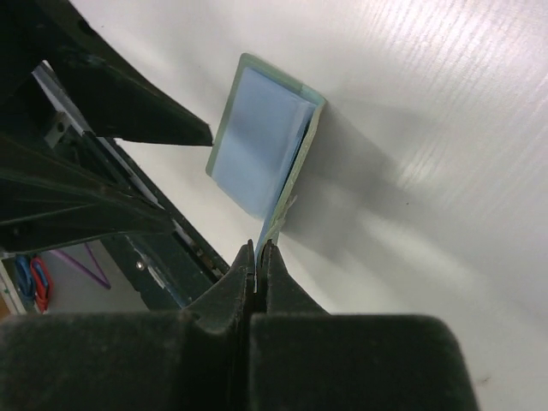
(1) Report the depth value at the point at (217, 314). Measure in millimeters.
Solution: 75 millimeters
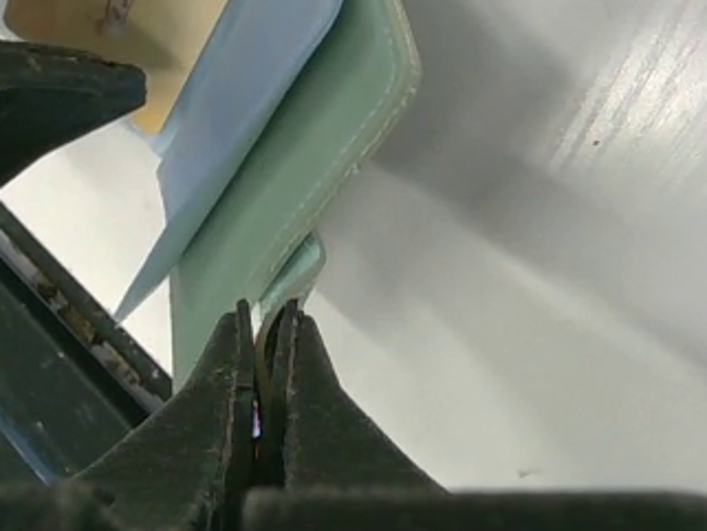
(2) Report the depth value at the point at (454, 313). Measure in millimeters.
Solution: 203 millimeters
